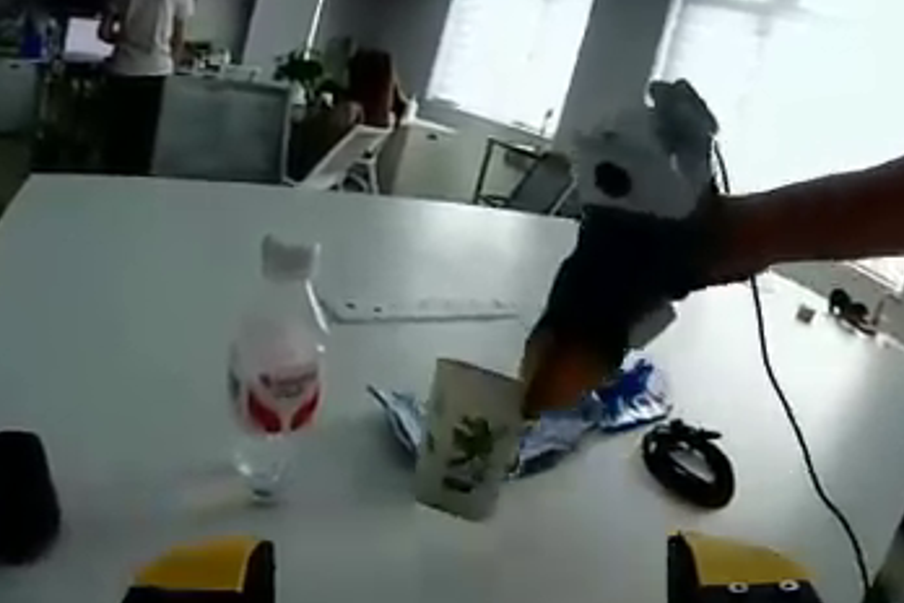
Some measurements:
Q1. To put a marker next to the black mouse on the side farthest from the paper cup, should it go on the right or left of the black mouse in the photo?
A1. left

Q2. If the paper cup and the black mouse were both pushed leftward across the camera's view, which of the black mouse or the paper cup would be in the lead?
A2. the black mouse

